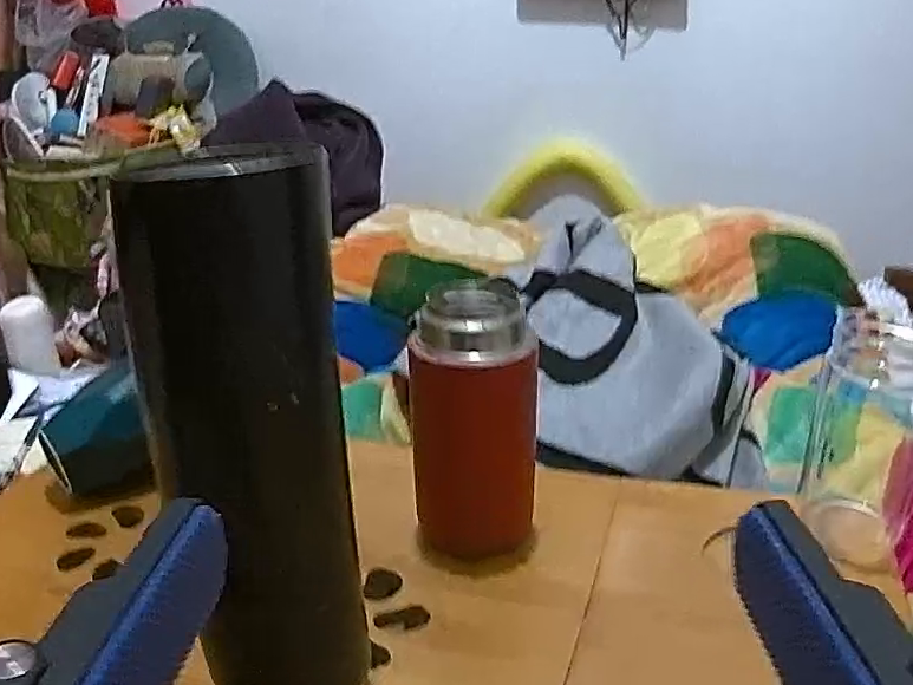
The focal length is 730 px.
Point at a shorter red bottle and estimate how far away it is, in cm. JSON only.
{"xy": [471, 343], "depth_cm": 32.2}
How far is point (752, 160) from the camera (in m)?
1.70
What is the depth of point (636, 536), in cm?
36.8
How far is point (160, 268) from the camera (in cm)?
17.6
